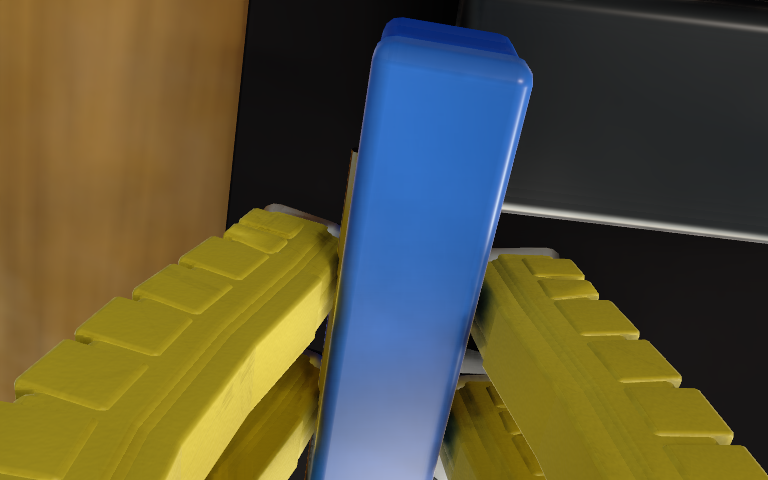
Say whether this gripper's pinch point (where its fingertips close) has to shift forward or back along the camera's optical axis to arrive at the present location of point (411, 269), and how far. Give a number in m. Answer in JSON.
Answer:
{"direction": "back", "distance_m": 0.026}

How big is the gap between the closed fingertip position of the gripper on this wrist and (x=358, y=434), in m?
0.021

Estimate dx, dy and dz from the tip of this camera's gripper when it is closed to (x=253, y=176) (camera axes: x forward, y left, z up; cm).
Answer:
(7.1, 4.1, 3.8)

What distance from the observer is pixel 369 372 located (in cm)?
12.9

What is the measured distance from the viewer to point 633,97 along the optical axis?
0.568 ft

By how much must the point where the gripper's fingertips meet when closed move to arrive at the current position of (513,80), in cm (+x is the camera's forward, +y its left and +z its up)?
(-4.1, -1.7, 4.2)

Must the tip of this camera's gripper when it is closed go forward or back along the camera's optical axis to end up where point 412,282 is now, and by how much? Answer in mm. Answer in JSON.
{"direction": "back", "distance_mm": 25}

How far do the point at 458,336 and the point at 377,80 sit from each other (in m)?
0.046

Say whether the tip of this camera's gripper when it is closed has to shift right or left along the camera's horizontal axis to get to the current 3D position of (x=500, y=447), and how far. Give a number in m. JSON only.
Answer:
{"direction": "right", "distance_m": 0.019}

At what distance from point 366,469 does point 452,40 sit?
0.265 ft

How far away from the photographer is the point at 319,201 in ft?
0.718

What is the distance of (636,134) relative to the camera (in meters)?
0.177

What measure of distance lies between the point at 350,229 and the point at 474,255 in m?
0.020

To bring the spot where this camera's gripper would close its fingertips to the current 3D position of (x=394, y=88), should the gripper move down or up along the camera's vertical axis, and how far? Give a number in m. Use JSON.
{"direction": "up", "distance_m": 0.041}

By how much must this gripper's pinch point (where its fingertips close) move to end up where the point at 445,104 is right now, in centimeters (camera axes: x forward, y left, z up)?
(-3.9, -0.7, 3.9)

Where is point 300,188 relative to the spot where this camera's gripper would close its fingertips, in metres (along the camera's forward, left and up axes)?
(0.072, 0.027, 0.035)

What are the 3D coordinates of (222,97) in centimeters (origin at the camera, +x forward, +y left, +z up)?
(20.9, 4.6, 4.1)

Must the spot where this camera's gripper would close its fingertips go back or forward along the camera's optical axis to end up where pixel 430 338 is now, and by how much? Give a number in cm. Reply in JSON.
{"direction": "back", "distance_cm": 2.1}

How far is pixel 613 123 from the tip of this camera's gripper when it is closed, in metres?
0.078

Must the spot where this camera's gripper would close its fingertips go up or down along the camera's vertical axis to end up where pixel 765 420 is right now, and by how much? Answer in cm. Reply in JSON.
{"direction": "down", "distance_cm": 4.2}
